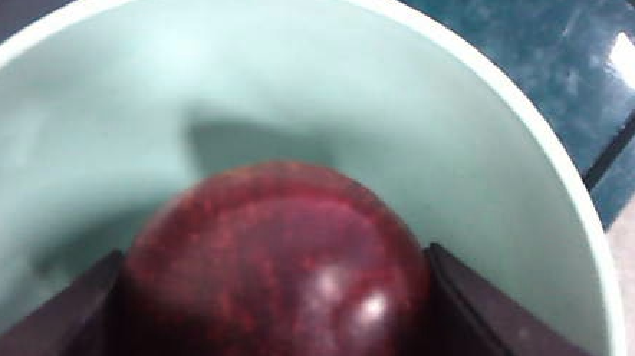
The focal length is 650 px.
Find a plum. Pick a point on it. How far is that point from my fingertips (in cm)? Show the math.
Where the fingertips would meet: pixel (285, 266), depth ~ 12.3 cm
Plum: pixel (276, 316), depth ~ 9.1 cm
Ahead = object depth - fingertip depth = 9.1 - 12.3 = -3.2 cm
Right of the fingertips ~ -0.1 cm
Down from the fingertips ~ -0.1 cm
Total distance = sqrt(ahead**2 + right**2 + down**2) = sqrt((-3.2)**2 + (-0.1)**2 + (-0.1)**2) = 3.2 cm
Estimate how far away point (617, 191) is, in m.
0.173
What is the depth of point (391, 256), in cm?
10.1
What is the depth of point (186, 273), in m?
0.097
